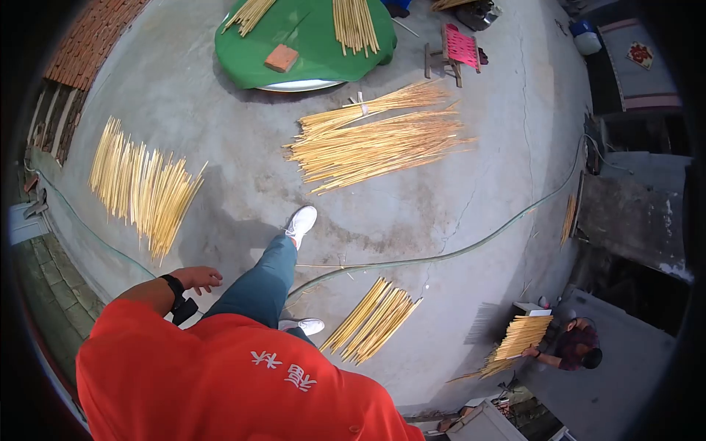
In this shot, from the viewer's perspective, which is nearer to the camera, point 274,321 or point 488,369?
point 274,321

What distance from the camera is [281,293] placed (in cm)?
57.5

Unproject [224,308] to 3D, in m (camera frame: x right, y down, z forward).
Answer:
(-0.302, 0.212, 0.432)

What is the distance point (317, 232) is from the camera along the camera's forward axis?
1106 mm

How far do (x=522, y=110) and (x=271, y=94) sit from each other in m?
1.735

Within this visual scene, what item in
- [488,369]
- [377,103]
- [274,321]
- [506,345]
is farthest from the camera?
[488,369]

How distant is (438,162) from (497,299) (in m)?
1.130

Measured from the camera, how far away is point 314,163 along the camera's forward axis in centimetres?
105.4

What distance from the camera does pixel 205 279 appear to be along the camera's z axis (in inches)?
17.16

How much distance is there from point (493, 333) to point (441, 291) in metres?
0.791

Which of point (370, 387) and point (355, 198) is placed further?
point (355, 198)

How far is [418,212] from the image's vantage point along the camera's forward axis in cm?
118.1

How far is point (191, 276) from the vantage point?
1.256ft

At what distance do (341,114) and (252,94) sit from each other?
0.497 metres

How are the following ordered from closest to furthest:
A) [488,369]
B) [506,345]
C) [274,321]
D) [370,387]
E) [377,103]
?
[370,387] < [274,321] < [377,103] < [506,345] < [488,369]

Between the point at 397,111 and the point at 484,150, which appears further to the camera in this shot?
the point at 484,150

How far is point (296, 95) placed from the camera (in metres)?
1.010

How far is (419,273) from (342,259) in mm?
458

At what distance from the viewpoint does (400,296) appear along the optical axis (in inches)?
47.87

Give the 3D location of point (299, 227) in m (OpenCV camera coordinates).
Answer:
(-0.252, 0.046, 1.022)

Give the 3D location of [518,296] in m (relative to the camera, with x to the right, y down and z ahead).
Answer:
(1.367, 0.656, 1.435)

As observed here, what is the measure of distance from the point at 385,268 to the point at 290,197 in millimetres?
613

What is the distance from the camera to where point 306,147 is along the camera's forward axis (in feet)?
3.364
